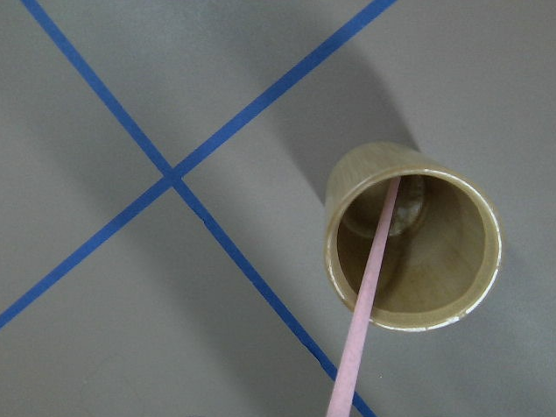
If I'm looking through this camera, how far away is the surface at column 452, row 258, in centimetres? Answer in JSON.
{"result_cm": 22.2}
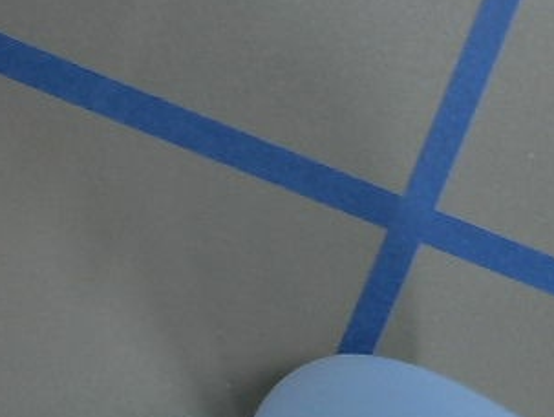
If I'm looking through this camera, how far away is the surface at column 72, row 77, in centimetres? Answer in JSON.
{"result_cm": 21.5}
